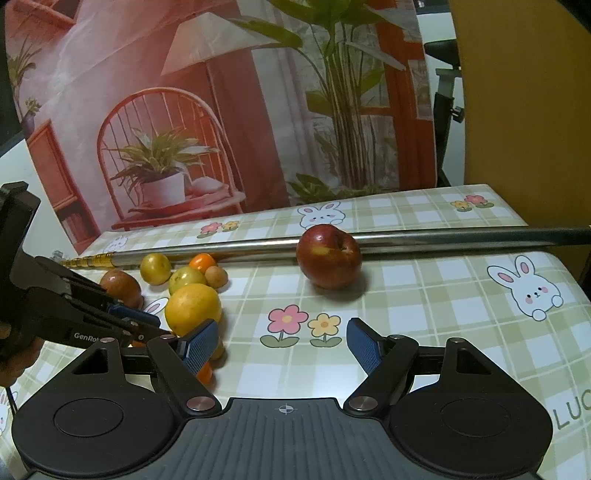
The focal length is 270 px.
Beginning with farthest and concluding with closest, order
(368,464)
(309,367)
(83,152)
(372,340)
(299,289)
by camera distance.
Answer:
(83,152) > (299,289) > (309,367) > (372,340) > (368,464)

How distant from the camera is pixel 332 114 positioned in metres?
0.551

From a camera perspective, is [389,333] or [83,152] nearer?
[389,333]

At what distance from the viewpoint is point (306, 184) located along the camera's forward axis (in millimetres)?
664

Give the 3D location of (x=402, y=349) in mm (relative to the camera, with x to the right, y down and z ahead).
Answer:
(39, 30, 83)

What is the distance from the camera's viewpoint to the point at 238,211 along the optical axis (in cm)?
72.7

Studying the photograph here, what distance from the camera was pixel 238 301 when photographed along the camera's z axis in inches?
12.38

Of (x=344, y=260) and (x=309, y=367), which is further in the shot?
(x=344, y=260)

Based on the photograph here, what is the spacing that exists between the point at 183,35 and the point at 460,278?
2.305 feet

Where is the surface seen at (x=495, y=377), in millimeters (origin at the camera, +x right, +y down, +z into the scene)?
(61, 34, 57)

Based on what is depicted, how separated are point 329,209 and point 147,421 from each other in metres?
0.432

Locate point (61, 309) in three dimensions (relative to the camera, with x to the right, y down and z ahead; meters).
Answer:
(-0.153, 0.035, 0.143)

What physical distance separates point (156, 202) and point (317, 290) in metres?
0.617

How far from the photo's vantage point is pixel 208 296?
26.6cm

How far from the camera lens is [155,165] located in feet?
2.146

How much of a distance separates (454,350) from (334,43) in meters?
0.617

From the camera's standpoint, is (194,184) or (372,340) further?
(194,184)

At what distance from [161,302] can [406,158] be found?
59.2cm

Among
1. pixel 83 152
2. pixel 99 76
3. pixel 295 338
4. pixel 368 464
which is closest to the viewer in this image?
pixel 368 464

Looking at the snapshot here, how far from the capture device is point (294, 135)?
0.592m

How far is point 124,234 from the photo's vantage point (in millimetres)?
606

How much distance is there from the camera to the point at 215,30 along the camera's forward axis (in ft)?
1.446

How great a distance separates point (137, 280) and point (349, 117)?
0.539 metres
